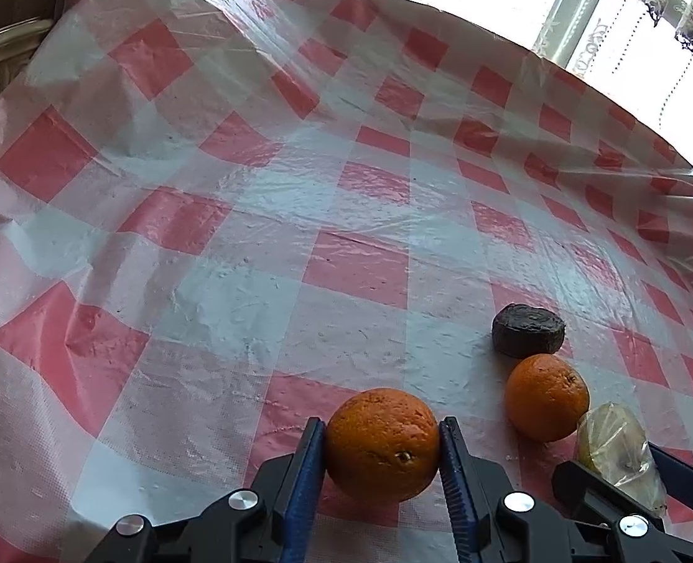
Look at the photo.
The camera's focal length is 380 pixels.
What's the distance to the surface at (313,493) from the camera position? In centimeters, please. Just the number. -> 8.8
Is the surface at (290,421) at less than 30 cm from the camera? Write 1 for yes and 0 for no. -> 1
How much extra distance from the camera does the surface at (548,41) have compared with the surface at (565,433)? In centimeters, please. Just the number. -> 42.6
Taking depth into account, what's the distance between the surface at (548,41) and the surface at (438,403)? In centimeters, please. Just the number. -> 75.5
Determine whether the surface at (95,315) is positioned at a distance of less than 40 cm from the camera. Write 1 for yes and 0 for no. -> 1
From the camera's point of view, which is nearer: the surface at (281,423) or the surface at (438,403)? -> surface at (281,423)
